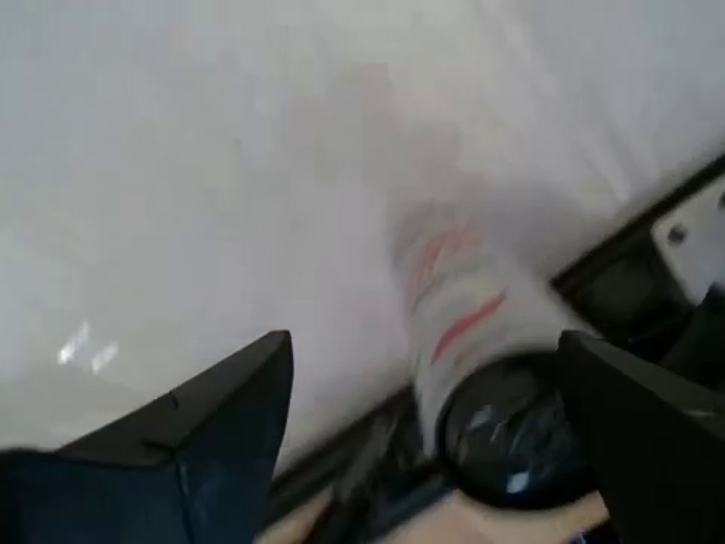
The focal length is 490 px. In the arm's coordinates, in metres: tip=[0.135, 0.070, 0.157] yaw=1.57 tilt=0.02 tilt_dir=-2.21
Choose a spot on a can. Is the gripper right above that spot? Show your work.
Can: pixel (488, 319)
Spot straight below the gripper: (410, 200)
Gap right in the image ~ 0.018 m
Gap up in the image ~ -0.006 m
Image right, in the arm's axes = (cos(yaw), sin(yaw)) = (cos(1.57), sin(1.57)) = (0.001, 1.000)
Image up, in the arm's axes = (-sin(yaw), cos(yaw)) = (-1.000, 0.001)
Move = gap right * image right + gap up * image up = 0.018 * (0.001, 1.000) + (-0.006) * (-1.000, 0.001) = (0.006, 0.018) m
Target = tip + move = (0.135, 0.070) + (0.006, 0.018) = (0.141, 0.088) m
Distance to move = sqrt(0.006**2 + 0.018**2) = 0.019 m
Lined up (within 0.02 m)? 0.019 < 0.02, so yes
